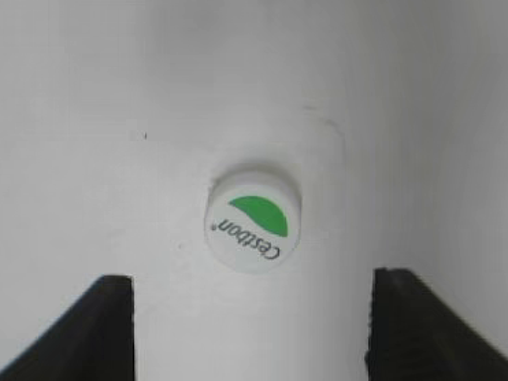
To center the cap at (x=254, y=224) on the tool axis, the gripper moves 0.1 cm to the right and 2.3 cm down.
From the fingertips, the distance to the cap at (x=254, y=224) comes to 8.4 cm.
